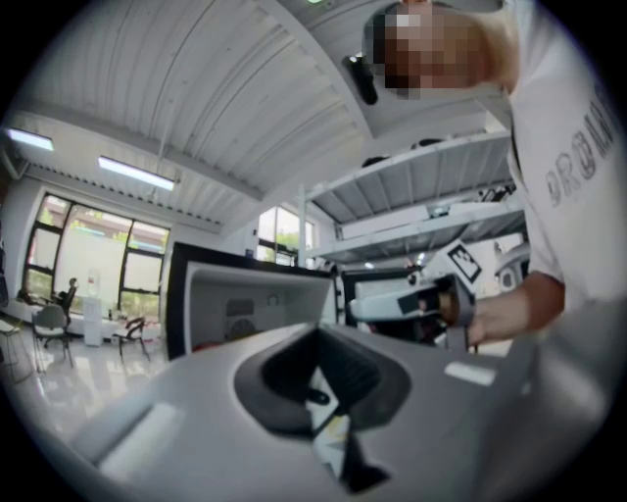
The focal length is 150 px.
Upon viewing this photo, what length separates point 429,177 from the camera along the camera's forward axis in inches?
31.09

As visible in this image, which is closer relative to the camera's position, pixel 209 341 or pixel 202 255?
pixel 202 255

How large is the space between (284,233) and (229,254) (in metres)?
4.922

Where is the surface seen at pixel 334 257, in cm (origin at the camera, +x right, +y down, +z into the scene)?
(13.7, 4.8, 99.6)

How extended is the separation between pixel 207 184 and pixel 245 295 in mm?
2524

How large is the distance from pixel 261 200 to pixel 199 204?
4.593ft

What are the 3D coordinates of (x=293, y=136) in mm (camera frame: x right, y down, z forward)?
(-239, -1298, 1437)

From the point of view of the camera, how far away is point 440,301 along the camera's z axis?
0.430ft

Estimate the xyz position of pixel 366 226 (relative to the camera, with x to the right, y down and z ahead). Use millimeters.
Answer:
(1211, -542, 3286)

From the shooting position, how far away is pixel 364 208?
1190 mm

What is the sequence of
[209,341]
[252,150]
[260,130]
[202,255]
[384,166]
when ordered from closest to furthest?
1. [202,255]
2. [209,341]
3. [384,166]
4. [260,130]
5. [252,150]

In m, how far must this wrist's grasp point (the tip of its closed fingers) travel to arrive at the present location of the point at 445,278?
0.132

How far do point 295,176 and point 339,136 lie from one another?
0.799 meters

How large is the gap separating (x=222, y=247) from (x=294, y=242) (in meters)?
2.519

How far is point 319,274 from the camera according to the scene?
1.264 ft

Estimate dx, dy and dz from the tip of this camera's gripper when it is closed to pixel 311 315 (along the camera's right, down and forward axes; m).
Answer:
(-0.018, 0.149, 0.329)

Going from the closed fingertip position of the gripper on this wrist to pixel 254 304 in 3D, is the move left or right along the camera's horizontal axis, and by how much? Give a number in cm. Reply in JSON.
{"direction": "left", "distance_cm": 19.0}

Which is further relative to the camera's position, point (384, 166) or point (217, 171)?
point (217, 171)

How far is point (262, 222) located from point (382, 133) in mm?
3911

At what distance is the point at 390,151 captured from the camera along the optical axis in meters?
1.248

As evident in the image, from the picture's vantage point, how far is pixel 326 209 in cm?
121.4

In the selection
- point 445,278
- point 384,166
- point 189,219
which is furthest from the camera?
point 189,219

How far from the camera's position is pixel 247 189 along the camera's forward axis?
84.73 inches

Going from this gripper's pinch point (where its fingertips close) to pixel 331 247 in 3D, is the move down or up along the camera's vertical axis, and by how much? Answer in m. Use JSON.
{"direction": "up", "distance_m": 0.069}

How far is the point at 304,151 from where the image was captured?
65.31 inches

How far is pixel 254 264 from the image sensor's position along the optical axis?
0.230 meters

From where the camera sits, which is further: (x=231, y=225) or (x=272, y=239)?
(x=272, y=239)
